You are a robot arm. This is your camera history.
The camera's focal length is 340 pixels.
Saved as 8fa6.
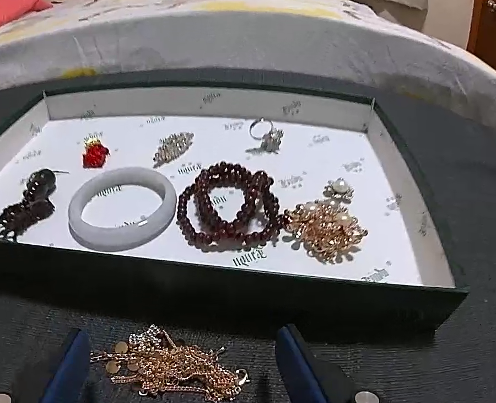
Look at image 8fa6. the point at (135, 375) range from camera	124 millimeters.
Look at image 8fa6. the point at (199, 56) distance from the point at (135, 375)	490 millimeters.
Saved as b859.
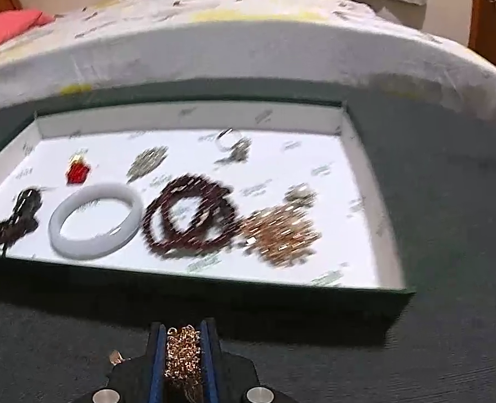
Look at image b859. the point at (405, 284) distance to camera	147 millimeters.
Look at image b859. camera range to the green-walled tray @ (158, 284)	146 millimeters.
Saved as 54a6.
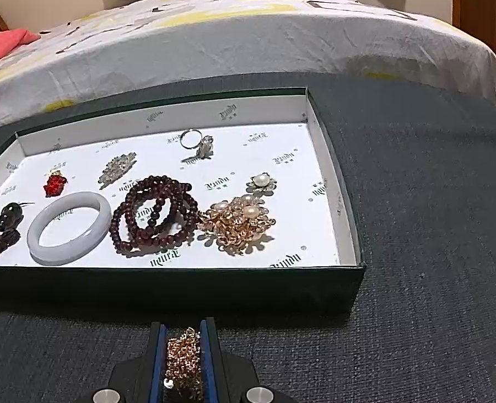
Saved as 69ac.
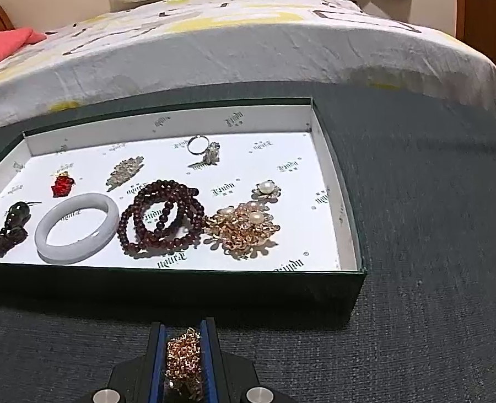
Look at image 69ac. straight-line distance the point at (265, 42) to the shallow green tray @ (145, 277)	466 millimeters.
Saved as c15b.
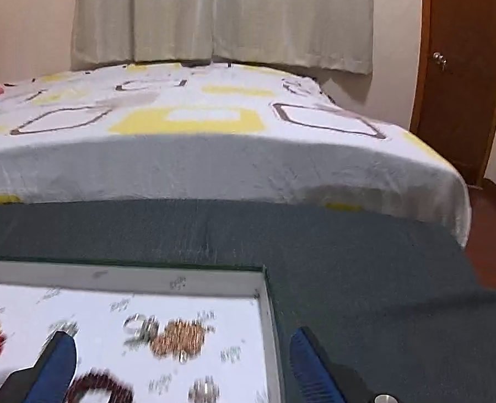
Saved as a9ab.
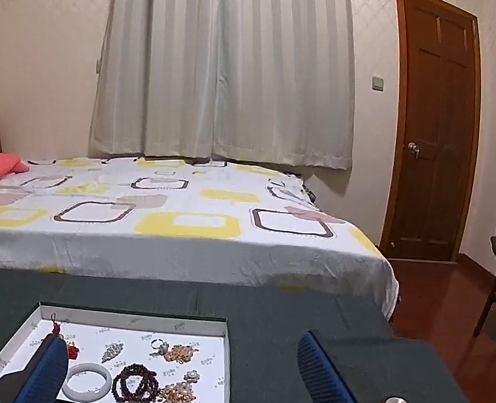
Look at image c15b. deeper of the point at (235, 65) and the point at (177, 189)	The point at (235, 65).
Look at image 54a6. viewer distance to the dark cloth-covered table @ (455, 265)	179 millimeters.
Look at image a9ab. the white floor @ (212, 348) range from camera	481 millimeters.
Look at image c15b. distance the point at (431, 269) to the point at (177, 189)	376 millimeters.
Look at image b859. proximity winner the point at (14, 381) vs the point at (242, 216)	The point at (14, 381).
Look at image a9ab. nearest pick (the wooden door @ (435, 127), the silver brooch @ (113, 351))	The silver brooch.
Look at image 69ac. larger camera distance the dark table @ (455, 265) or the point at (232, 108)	The point at (232, 108).
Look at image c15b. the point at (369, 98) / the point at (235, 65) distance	832 millimeters.
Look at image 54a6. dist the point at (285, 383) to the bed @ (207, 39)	509 millimeters.
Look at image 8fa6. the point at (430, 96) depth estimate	500 millimeters.
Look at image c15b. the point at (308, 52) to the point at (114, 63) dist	1065 millimeters.
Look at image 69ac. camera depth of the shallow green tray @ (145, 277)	154 millimeters.
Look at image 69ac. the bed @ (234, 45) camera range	511 millimeters.
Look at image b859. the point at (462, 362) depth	142 millimeters.
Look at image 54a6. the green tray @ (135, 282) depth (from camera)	150 millimeters.
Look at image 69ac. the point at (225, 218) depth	217 millimeters.
